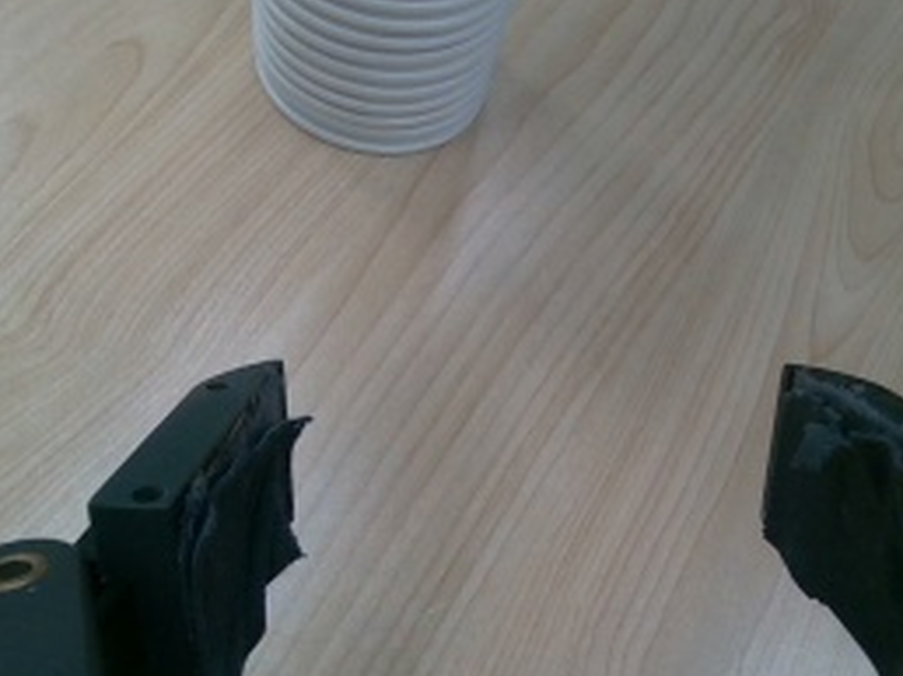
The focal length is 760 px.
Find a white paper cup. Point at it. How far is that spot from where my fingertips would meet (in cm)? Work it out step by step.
Where the fingertips would meet: pixel (522, 416), depth ~ 11.2 cm
White paper cup: pixel (376, 50), depth ~ 19.3 cm
Ahead = object depth - fingertip depth = 19.3 - 11.2 = 8.1 cm
Right of the fingertips ~ -3.0 cm
Down from the fingertips ~ -9.2 cm
Total distance = sqrt(ahead**2 + right**2 + down**2) = sqrt(8.1**2 + (-3.0)**2 + (-9.2)**2) = 12.6 cm
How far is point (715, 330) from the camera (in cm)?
21.8
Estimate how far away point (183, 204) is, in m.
0.207
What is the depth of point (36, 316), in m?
0.186
